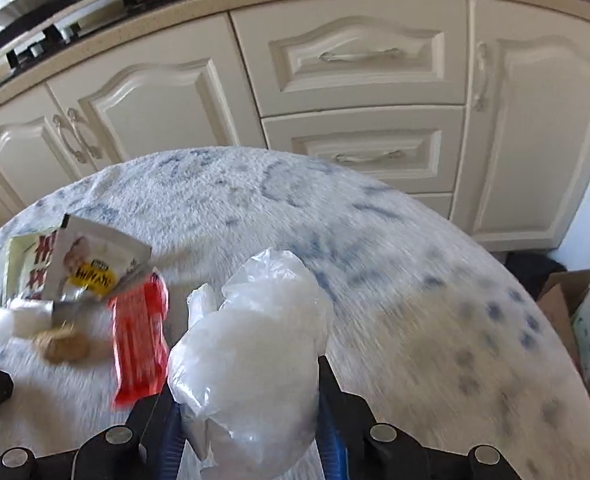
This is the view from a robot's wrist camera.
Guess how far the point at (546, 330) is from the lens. 13.3 centimetres
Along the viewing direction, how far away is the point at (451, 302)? 15.2 centimetres
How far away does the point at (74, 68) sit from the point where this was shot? 52.6 centimetres
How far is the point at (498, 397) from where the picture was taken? 11.9 centimetres
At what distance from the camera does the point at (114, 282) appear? 18.3 centimetres
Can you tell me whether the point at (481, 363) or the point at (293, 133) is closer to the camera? the point at (481, 363)
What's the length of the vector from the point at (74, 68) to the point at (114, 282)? 57.8 centimetres
